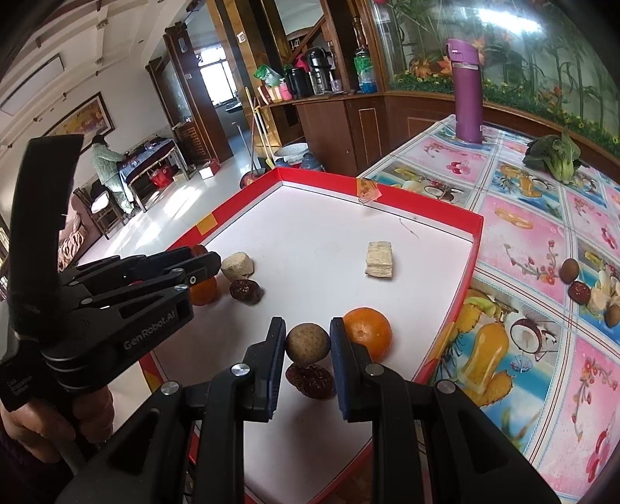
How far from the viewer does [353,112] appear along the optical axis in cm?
119.6

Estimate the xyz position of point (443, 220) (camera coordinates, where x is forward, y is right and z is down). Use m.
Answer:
(0.190, 0.124, -0.038)

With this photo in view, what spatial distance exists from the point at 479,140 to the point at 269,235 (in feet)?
1.51

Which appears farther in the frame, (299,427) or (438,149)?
(438,149)

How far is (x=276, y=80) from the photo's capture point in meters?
1.38

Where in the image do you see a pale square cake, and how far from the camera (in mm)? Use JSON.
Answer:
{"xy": [380, 259], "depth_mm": 161}

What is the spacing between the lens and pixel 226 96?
3.69 metres

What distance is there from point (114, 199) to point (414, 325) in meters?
3.91

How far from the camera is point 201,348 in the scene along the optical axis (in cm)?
16.5

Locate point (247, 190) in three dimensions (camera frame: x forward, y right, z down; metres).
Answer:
(0.287, -0.075, -0.091)

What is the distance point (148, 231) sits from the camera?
7.349ft

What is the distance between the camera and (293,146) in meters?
1.78

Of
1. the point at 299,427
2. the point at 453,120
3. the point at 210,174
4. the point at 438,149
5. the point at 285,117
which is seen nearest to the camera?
the point at 299,427

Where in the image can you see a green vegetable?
(554,157)

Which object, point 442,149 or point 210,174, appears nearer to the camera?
point 442,149

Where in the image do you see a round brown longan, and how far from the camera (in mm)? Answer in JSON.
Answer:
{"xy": [308, 344], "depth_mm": 109}

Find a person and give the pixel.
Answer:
(109, 175)

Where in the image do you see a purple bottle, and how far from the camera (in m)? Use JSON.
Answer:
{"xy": [469, 89], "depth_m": 0.283}

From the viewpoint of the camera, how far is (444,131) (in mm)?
394

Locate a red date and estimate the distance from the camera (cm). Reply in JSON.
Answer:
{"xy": [310, 382], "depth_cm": 11.9}

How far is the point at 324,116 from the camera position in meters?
1.31

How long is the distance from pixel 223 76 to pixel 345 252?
5.27 meters

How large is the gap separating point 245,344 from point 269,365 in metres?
0.09
